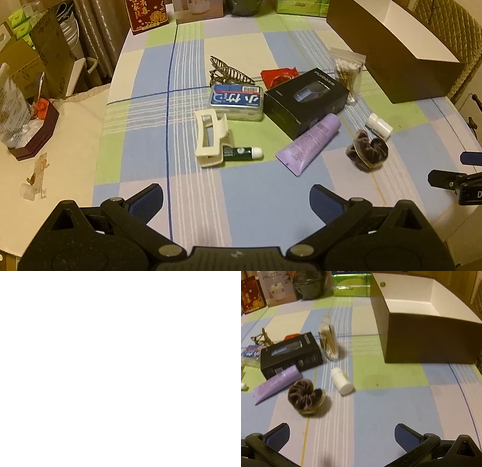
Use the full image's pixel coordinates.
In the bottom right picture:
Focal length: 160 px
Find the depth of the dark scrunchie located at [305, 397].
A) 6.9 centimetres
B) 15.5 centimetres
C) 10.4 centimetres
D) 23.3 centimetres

D) 23.3 centimetres

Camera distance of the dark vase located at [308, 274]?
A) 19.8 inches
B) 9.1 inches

A) 19.8 inches

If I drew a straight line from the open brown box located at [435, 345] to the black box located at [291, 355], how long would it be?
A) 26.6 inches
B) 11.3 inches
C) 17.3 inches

B) 11.3 inches

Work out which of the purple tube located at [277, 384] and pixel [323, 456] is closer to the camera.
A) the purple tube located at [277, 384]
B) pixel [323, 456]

B) pixel [323, 456]

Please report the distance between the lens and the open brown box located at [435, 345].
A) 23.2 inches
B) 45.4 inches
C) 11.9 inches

C) 11.9 inches

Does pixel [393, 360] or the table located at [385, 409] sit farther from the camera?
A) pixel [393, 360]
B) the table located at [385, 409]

A) pixel [393, 360]

